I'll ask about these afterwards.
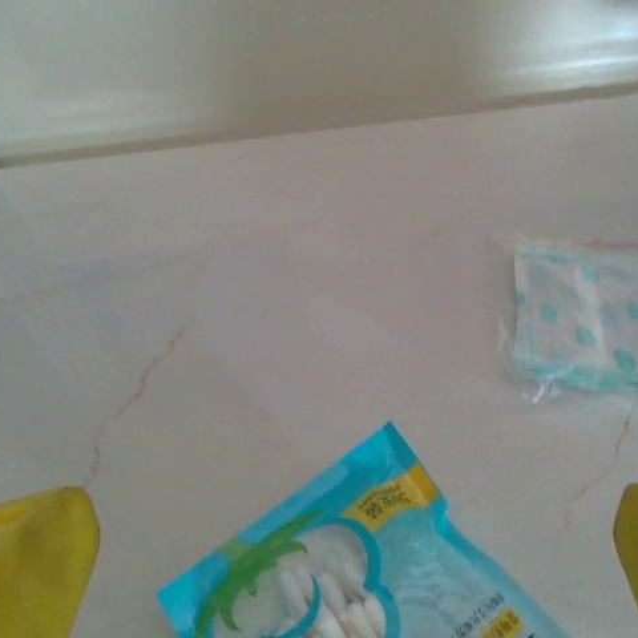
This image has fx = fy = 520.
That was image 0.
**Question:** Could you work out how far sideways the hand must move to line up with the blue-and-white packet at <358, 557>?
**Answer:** 2 mm to the right

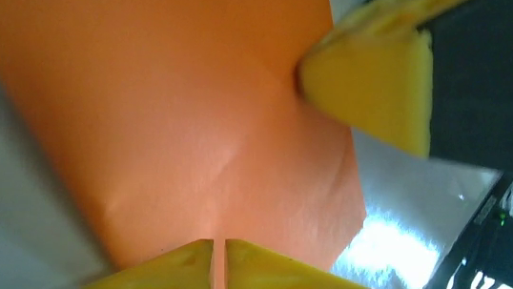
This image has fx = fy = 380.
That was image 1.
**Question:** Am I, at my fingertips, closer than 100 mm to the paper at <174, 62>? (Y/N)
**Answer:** Y

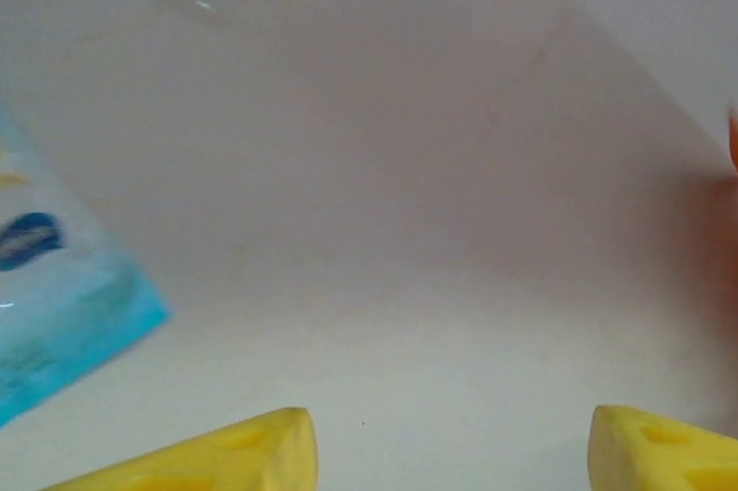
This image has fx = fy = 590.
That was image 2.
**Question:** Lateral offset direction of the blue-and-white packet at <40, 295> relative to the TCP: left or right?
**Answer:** left

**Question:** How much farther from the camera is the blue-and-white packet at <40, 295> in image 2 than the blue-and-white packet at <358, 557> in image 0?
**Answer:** 31 mm

